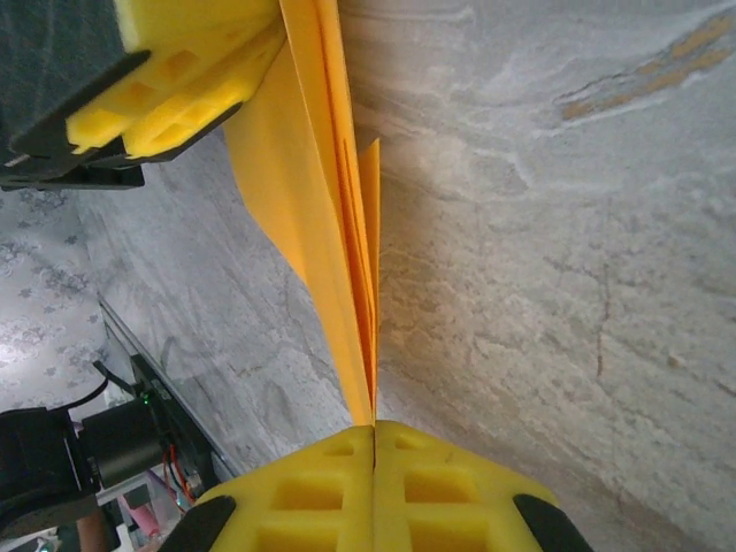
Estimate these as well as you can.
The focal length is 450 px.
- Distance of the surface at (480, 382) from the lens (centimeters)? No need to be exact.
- Looks like 10 cm.
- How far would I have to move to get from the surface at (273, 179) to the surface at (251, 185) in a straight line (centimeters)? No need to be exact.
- They're about 2 cm apart.
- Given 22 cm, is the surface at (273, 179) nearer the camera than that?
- Yes.
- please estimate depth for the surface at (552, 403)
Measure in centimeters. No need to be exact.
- I'd say 9 cm.
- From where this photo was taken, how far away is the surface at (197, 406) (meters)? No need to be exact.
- It's 0.33 m away.
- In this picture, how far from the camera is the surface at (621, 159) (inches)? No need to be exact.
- 3 in, roughly.
